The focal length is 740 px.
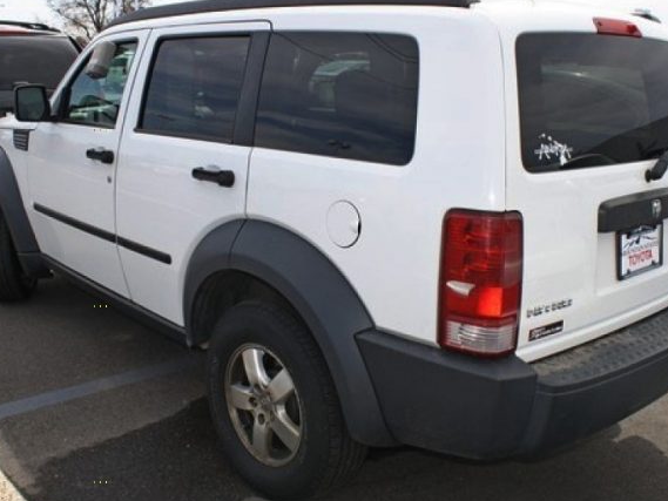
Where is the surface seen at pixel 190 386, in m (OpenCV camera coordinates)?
(-0.76, 0.72, 3.90)

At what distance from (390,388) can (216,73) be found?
4.97 feet

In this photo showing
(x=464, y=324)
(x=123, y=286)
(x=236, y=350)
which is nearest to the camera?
(x=464, y=324)

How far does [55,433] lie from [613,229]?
256 cm

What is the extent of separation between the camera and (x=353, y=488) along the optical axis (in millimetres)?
2996

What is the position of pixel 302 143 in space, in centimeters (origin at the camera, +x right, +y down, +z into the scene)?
(-11, -38, 261)

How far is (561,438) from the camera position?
231cm

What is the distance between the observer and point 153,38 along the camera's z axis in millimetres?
3424

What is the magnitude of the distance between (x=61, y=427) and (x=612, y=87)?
2.78m

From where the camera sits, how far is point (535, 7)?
2385 millimetres

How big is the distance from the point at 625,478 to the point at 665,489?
0.16 m

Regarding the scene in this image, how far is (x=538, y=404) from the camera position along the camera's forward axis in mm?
2226

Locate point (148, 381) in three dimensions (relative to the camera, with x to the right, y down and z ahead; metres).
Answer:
(-1.00, 0.71, 3.95)

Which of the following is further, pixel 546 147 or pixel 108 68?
pixel 108 68

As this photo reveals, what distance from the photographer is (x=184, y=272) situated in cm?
311

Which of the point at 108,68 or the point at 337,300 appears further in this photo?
the point at 108,68

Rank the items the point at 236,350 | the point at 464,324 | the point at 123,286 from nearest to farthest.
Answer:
the point at 464,324, the point at 236,350, the point at 123,286

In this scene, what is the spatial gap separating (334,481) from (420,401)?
59 cm

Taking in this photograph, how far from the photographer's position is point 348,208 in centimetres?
238

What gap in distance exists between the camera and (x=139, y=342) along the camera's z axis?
4.48m

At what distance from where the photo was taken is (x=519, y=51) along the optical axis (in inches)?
86.9

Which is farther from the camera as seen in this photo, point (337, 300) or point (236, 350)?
point (236, 350)

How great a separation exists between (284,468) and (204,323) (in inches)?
28.6
